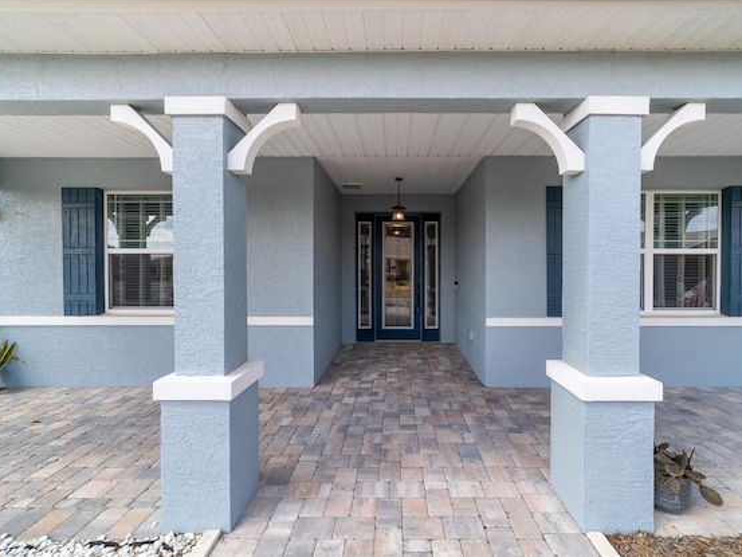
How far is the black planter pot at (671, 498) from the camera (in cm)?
219.9
